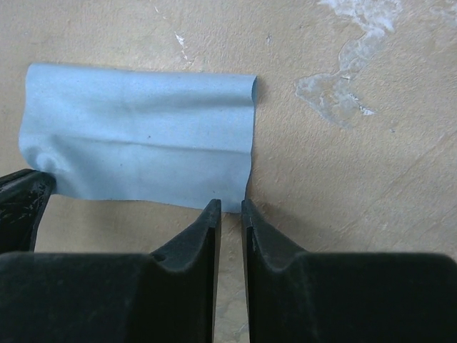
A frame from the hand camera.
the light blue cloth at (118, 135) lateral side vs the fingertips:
left
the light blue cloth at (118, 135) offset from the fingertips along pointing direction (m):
0.043
